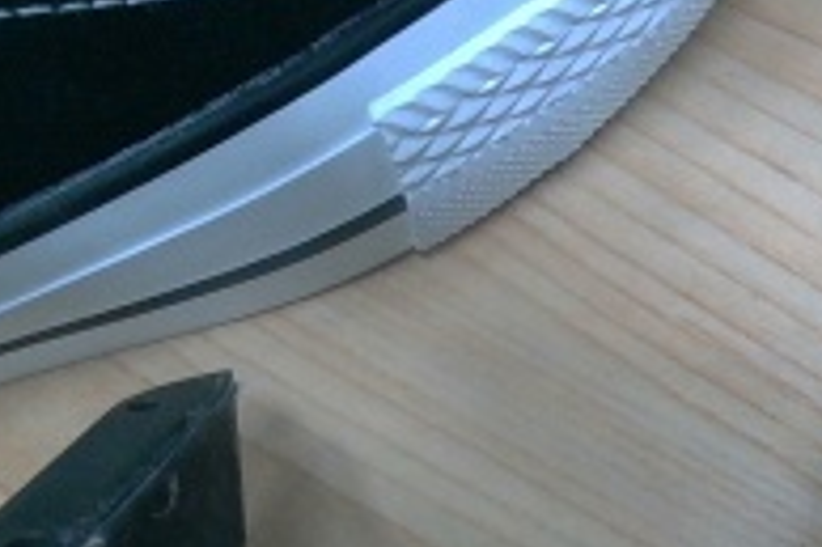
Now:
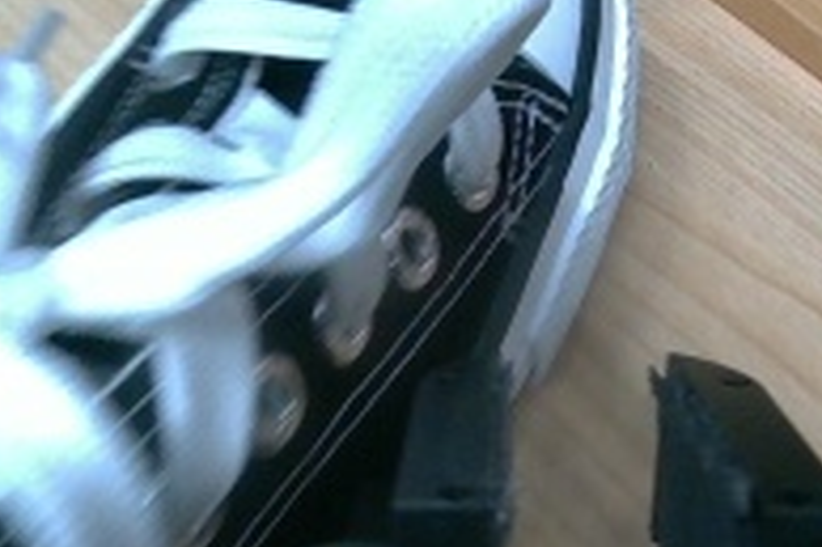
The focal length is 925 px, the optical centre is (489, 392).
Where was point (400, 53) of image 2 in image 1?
out of view
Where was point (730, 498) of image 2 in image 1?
on the gripper
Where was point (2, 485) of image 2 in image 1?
out of view
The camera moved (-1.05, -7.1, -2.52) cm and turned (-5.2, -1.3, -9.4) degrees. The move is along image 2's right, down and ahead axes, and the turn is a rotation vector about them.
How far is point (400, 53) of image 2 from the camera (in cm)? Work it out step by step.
In image 1: out of view, so can't triangulate
Depth by eye ≈ 7.9 cm
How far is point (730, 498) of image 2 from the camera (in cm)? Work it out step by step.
In image 1: it moves with the camera, so can't triangulate
Depth by eye ≈ 7.9 cm
